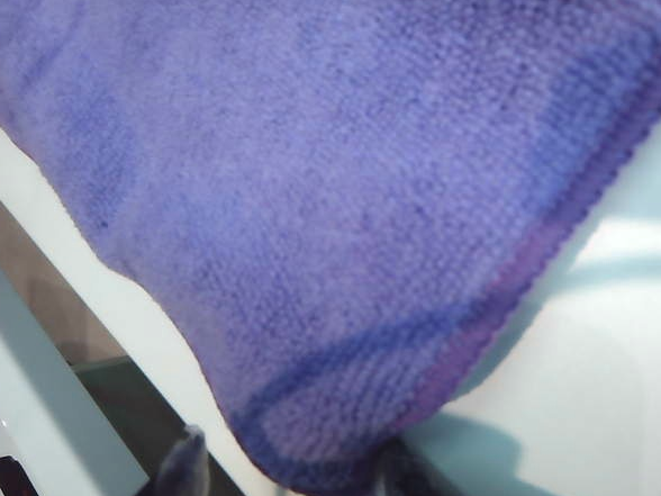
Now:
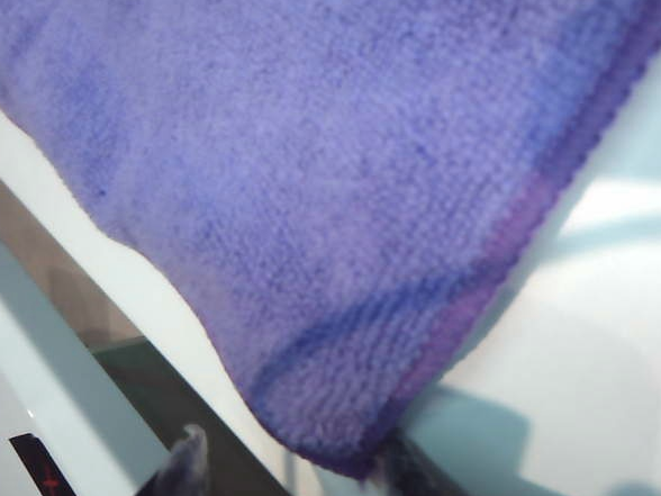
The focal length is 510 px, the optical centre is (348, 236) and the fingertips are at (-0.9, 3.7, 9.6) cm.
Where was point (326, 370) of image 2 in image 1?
[313, 418]
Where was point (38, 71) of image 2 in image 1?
[48, 101]
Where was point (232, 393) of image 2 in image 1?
[223, 431]
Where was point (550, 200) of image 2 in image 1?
[538, 267]
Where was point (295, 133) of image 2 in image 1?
[299, 182]
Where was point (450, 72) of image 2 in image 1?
[450, 139]
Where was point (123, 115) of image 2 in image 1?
[130, 150]
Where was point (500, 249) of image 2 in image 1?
[488, 311]
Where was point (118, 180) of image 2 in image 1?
[121, 213]
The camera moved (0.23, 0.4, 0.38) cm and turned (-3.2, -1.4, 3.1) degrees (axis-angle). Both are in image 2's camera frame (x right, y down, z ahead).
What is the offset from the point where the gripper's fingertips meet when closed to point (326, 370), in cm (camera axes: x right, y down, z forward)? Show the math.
Match in image 1: (313, 418)
Lens distortion: small, but the shift is too small to rely on once the turn is undone
Depth ≈ 11.0 cm
Right of the camera = (x - centre x) · depth / focal length = (326 - 348) · 11.0 / 510 = -0.5 cm
Down from the camera = (y - centre y) · depth / focal length = (370 - 236) · 11.0 / 510 = 2.9 cm
Offset = (right, down, depth) - fingertips = (-0.5, 2.9, 11.0) - (-0.9, 3.7, 9.6) = (0.4, -0.8, 1.4) cm
Would the fingertips close on that exact spot? no
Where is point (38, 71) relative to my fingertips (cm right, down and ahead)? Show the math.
Match in image 1: (48, 101)
Lens distortion: small
Corrected for the turn = (48, 101) rotated by (3.2, 1.4, -3.1) degrees = (52, 88)
Parallax in y = 88 - 71 = 17 px
Pixels from centre = 88 - 236 = -148 px
Depth = (focal length · move down - pixels from centre · move ahead) / parallax = (510 · 0.4 - (-148) · 0.38) / 17 = (204 - (-56.24)) / 17 = 260.24 / 17 = 15.3 cm
Right of the camera = (x - centre x) · depth / focal length = (38 - 348) · 15.3 / 510 = -9.3 cm
Down from the camera = (y - centre y) · depth / focal length = (71 - 236) · 15.3 / 510 = -5.0 cm
Offset = (right, down, depth) - fingertips = (-9.3, -5.0, 15.3) - (-0.9, 3.7, 9.6) = (-8.4, -8.7, 5.7) cm
Would the fingertips close on that exact spot? no
